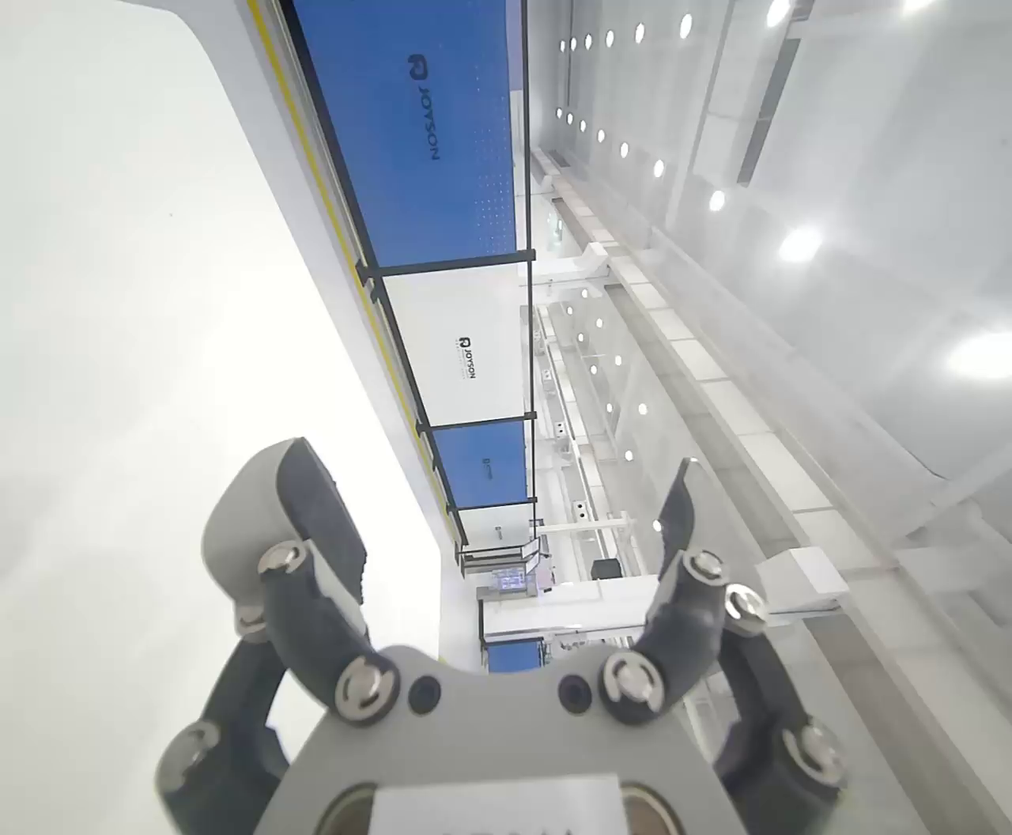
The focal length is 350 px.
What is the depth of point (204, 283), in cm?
22.6
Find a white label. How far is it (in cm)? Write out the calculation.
Position in the image: (560, 804)
Opposite edges: (373, 804), (621, 804)
Apparent span = 621 - 373 = 248 px
Actual span ~ 3.5 cm
Distance from the camera = focal length * actual span / apparent span = 350 * 3.5 / 248 = 4.9 cm
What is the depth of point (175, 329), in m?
0.205
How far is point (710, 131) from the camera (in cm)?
343.7
